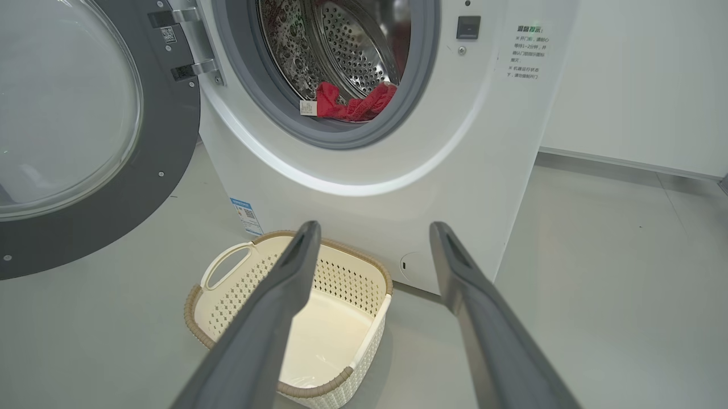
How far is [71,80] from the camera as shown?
0.29 m

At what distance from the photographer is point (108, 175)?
1.124 ft

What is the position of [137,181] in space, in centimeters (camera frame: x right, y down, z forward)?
(-30.6, -6.0, 37.2)

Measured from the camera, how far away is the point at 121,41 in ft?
1.04

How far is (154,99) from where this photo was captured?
1.199 feet

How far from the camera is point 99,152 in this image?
33.0 cm

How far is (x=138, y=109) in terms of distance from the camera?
1.163 ft

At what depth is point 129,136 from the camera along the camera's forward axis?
1.159ft

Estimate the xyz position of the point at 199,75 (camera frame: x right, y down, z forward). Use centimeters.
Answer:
(-25.3, -23.6, 42.7)

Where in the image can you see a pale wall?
(637, 85)

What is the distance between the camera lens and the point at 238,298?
476 mm

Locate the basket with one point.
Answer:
(196, 318)
